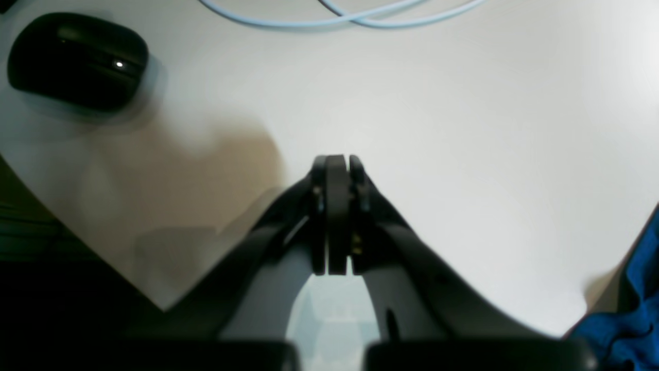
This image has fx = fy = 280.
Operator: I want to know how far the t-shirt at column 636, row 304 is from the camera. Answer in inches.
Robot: I'd say 5.9in.
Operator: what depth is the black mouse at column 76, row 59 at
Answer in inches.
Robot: That's 7.1in.
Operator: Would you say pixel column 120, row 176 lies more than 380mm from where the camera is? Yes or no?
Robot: No
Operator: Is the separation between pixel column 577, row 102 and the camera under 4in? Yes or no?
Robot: No
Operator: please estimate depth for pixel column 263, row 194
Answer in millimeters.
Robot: Roughly 179mm from the viewpoint.
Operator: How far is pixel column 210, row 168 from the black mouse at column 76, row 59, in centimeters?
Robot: I get 11.2cm.
